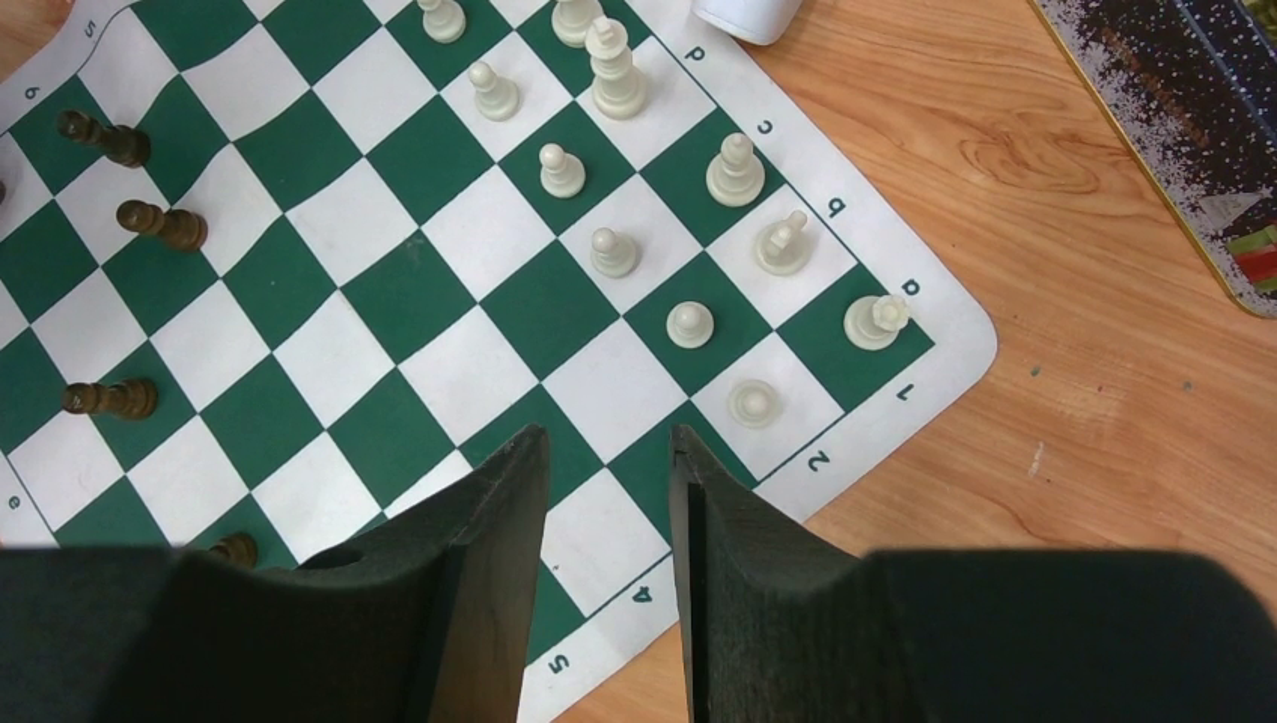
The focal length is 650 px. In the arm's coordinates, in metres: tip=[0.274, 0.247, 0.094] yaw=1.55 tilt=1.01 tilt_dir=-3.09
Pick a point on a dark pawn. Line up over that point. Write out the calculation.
Dark pawn: at (121, 142)
Spot straight below the gripper: (641, 445)
Error right in the picture ≈ -0.197 m
Error up in the picture ≈ 0.114 m
Picture right, in the arm's axes = (cos(yaw), sin(yaw)) = (cos(1.55), sin(1.55)) = (0.021, 1.000)
Picture up, in the arm's axes = (-sin(yaw), cos(yaw)) = (-1.000, 0.021)
Move = error right × picture right + error up × picture up = -0.197 × (0.021, 1.000) + 0.114 × (-1.000, 0.021) = (-0.118, -0.195) m
Goal = tip + move = (0.274, 0.247) + (-0.118, -0.195) = (0.156, 0.052) m
Distance to move = √((-0.118)² + (-0.195)²) = 0.228 m
Lined up to begin with (within 0.02 m)? 0.228 ≥ 0.02, so no
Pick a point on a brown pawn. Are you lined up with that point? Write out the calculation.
Brown pawn: at (179, 226)
Spot straight below the gripper: (641, 445)
Error right in the picture ≈ -0.171 m
Error up in the picture ≈ 0.079 m
Picture right, in the arm's axes = (cos(yaw), sin(yaw)) = (cos(1.55), sin(1.55)) = (0.021, 1.000)
Picture up, in the arm's axes = (-sin(yaw), cos(yaw)) = (-1.000, 0.021)
Move = error right × picture right + error up × picture up = -0.171 × (0.021, 1.000) + 0.079 × (-1.000, 0.021) = (-0.083, -0.169) m
Goal = tip + move = (0.274, 0.247) + (-0.083, -0.169) = (0.191, 0.078) m
Distance to move = √((-0.083)² + (-0.169)²) = 0.188 m
Lined up (within 0.02 m)? 0.188 ≥ 0.02, so no
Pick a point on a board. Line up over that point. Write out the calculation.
Board: at (387, 320)
Spot straight below the gripper: (641, 445)
Error right in the picture ≈ -0.093 m
Error up in the picture ≈ 0.045 m
Picture right, in the arm's axes = (cos(yaw), sin(yaw)) = (cos(1.55), sin(1.55)) = (0.021, 1.000)
Picture up, in the arm's axes = (-sin(yaw), cos(yaw)) = (-1.000, 0.021)
Move = error right × picture right + error up × picture up = -0.093 × (0.021, 1.000) + 0.045 × (-1.000, 0.021) = (-0.047, -0.092) m
Goal = tip + move = (0.274, 0.247) + (-0.047, -0.092) = (0.227, 0.155) m
Distance to move = √((-0.047)² + (-0.092)²) = 0.103 m
Lined up to begin with (within 0.02 m)? 0.103 ≥ 0.02, so no
